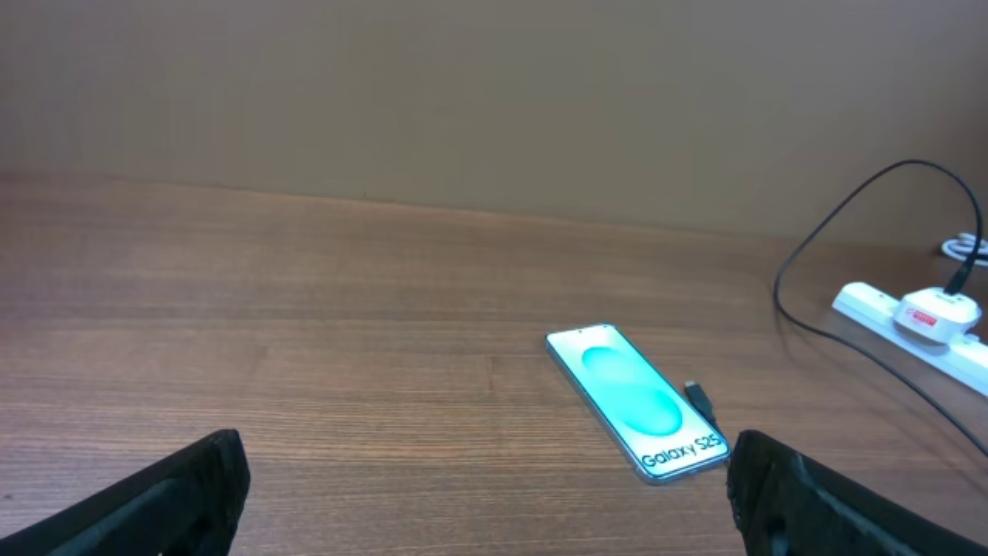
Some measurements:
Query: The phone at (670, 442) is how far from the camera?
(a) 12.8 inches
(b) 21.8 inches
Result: a
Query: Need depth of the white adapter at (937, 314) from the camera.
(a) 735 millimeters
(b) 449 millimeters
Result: b
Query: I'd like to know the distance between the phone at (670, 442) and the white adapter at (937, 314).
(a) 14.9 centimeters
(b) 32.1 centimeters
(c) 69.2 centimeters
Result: b
